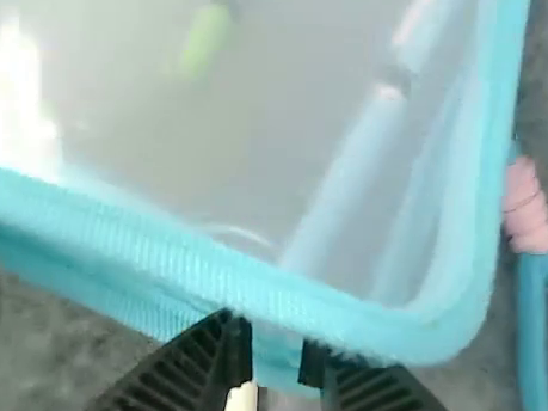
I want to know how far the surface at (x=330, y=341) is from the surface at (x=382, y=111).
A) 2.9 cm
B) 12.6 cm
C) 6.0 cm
B
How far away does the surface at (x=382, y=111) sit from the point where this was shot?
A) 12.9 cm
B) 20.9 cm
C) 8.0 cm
B
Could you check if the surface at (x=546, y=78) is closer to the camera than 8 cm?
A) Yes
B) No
B
